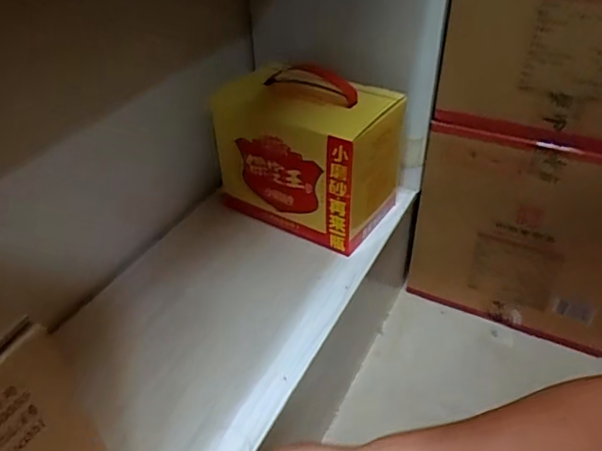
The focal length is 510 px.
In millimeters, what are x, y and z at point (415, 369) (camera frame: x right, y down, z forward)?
(163, 205, 729)

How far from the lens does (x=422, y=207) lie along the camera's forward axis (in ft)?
2.422

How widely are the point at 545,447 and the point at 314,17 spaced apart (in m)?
0.541

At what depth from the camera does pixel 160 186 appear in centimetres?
64.7

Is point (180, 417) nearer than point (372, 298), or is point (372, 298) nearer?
point (180, 417)

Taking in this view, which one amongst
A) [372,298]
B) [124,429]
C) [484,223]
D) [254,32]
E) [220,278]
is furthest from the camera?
[372,298]

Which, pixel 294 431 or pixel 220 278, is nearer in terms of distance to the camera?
pixel 220 278

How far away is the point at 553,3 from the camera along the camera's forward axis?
19.93 inches

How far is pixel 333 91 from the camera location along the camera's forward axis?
559 mm

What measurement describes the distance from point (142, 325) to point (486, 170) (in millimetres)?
456

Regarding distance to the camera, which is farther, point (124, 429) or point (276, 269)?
point (276, 269)

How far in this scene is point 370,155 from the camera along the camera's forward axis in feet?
1.842

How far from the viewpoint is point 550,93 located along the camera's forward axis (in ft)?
1.910

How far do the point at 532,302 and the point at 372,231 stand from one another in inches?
11.03

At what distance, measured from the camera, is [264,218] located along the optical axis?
0.636 meters

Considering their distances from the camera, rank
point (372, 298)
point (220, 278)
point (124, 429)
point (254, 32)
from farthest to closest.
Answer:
point (372, 298) → point (254, 32) → point (220, 278) → point (124, 429)

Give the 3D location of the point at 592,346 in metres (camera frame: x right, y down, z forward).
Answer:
(0.410, 0.170, 0.722)

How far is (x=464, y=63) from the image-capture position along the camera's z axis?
1.887 ft

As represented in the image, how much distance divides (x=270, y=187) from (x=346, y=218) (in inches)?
3.93

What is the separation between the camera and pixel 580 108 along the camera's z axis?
56.8cm

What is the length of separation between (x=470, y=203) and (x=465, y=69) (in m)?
0.202

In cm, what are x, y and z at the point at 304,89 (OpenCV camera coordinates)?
(0.4, -15.5, 58.1)

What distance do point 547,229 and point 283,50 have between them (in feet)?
1.405
